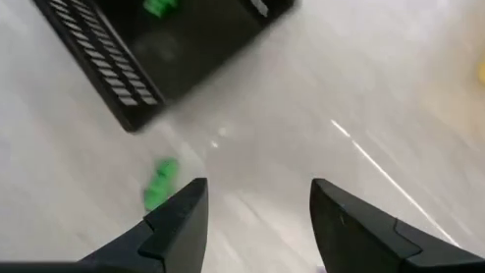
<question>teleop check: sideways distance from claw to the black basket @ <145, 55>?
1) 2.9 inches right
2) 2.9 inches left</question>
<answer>2)</answer>
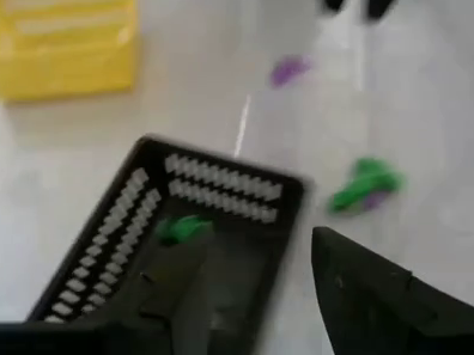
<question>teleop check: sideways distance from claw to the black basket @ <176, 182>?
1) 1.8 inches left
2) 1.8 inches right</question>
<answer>1)</answer>
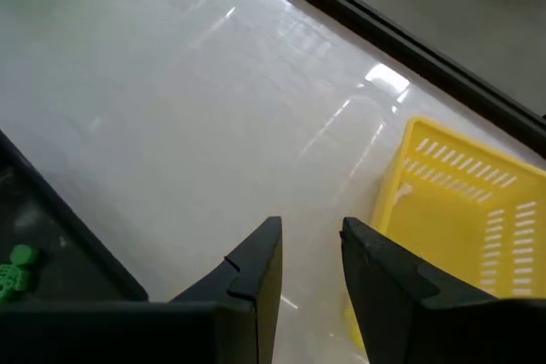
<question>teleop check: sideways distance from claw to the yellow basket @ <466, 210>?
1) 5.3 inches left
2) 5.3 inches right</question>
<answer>2)</answer>
